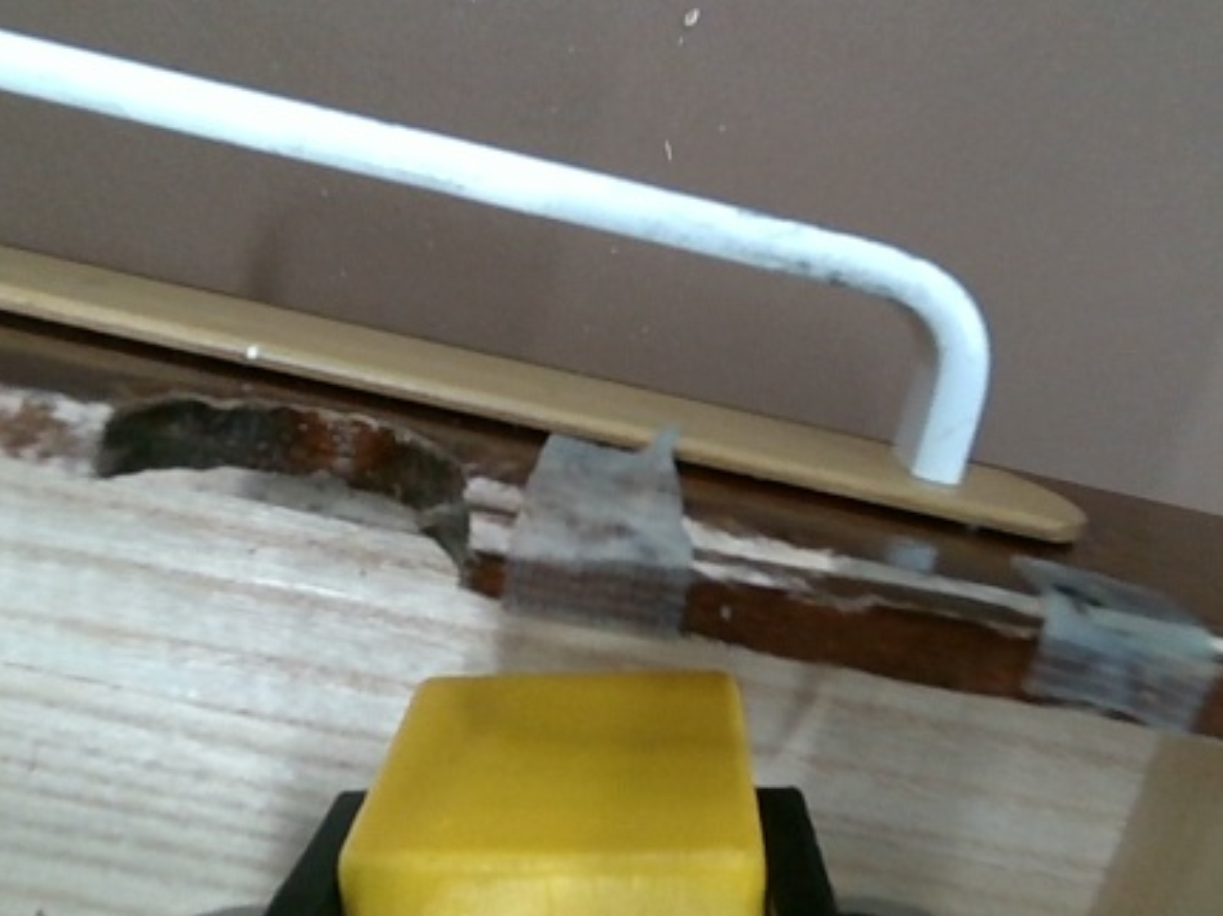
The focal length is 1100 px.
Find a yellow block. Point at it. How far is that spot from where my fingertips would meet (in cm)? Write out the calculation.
Where the fingertips would meet: at (568, 840), depth ~ 16.4 cm
Yellow block: at (556, 869), depth ~ 12.9 cm
Forward = object depth - fingertip depth = 12.9 - 16.4 = -3.5 cm
Right of the fingertips ~ 0.1 cm
Down from the fingertips ~ -0.9 cm
Distance = sqrt(forward**2 + right**2 + down**2) = sqrt((-3.5)**2 + 0.1**2 + (-0.9)**2) = 3.6 cm
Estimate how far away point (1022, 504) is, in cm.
15.2
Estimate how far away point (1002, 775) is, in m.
0.21
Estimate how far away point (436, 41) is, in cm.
27.6
